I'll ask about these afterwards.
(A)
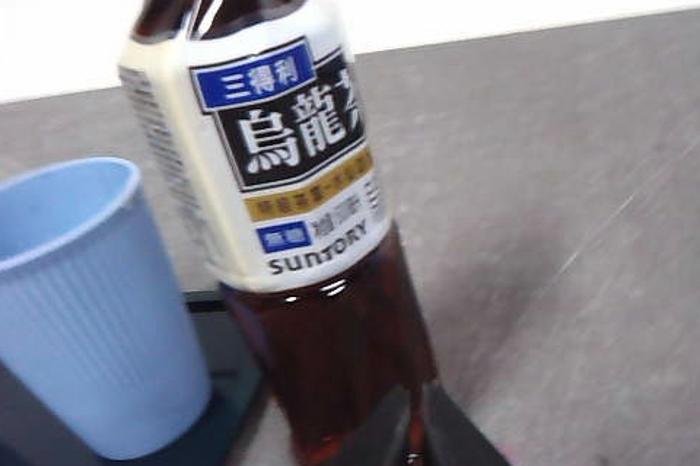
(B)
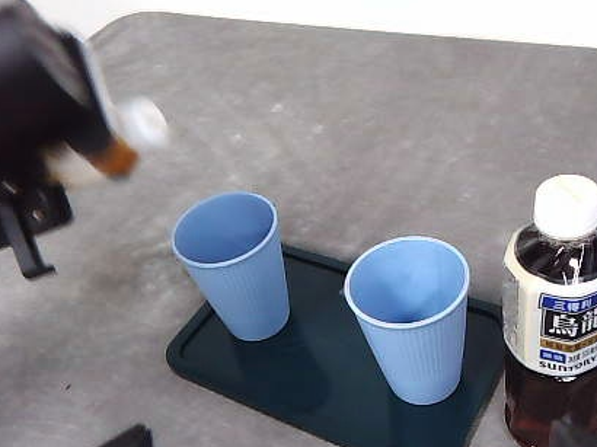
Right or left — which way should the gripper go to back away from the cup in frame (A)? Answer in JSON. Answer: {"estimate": "right"}
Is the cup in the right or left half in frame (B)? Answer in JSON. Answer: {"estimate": "right"}
